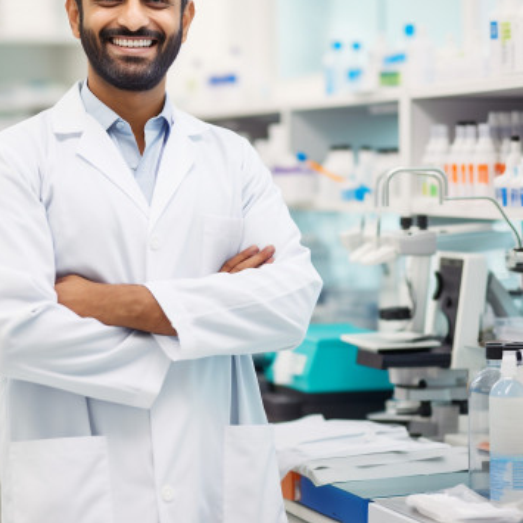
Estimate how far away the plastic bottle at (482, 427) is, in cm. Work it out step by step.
Endpoints: (488, 342), (475, 491)
Real size ≈ 28.7 cm
Size in the image = sqrt((488 - 475)^2 + (491 - 342)^2) = 150 px
Focal length ≈ 1080 px
Distance = focal length * real size / size in the image = 1080 * 28.7 / 150 = 206.6 cm
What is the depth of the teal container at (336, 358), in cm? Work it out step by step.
Endpoints: (267, 371), (387, 371)
Real size ≈ 30.1 cm
Size in the image = 387 - 267 = 120 px
Distance = focal length * real size / size in the image = 1080 * 30.1 / 120 = 270.9 cm
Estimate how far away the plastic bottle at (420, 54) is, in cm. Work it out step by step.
Endpoints: (414, 23), (415, 86)
Real size ≈ 16.3 cm
Size in the image = sqrt((415 - 414)^2 + (86 - 23)^2) = 63 px
Distance = focal length * real size / size in the image = 1080 * 16.3 / 63 = 279.4 cm
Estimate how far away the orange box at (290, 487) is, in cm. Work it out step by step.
Endpoints: (292, 470), (288, 500)
Real size ≈ 6.4 cm
Size in the image = sqrt((292 - 288)^2 + (500 - 470)^2) = 30 px
Distance = focal length * real size / size in the image = 1080 * 6.4 / 30 = 230.4 cm
